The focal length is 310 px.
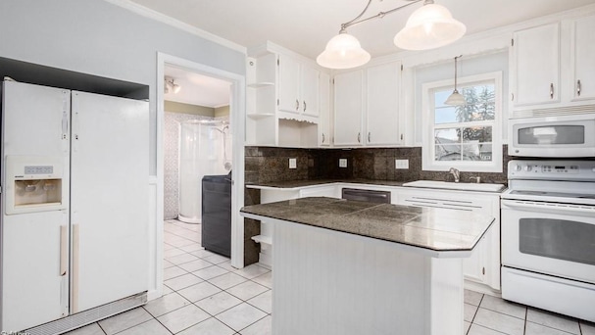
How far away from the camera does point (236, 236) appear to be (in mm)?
3335

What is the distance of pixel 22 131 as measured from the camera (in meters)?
1.85

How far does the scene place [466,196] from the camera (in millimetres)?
2673

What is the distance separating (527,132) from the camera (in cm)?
260

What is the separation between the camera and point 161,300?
8.43 feet

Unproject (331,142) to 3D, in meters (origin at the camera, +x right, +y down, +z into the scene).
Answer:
(0.45, -0.33, 3.99)

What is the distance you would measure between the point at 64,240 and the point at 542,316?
344 cm

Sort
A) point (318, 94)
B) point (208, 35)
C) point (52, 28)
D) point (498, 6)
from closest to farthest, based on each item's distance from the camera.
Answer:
point (52, 28)
point (498, 6)
point (208, 35)
point (318, 94)

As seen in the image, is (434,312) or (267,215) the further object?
(267,215)

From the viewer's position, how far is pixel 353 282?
147 cm

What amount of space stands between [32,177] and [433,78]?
3.71m

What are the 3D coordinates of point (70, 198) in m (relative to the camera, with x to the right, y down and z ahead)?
(-1.52, 0.21, 2.04)

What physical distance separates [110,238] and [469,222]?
232 centimetres

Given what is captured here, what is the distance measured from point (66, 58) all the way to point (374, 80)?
2935mm

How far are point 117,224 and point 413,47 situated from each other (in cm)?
233

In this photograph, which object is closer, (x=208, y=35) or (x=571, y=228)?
(x=571, y=228)

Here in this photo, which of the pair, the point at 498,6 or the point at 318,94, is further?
the point at 318,94

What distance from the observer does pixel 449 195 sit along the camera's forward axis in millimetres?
2767

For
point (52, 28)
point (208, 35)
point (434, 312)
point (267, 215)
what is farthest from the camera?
point (208, 35)

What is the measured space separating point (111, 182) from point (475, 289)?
124 inches

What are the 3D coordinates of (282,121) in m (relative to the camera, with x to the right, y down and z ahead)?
(-0.18, -0.57, 3.83)

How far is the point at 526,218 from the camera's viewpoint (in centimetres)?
238

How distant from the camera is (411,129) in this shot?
11.5ft
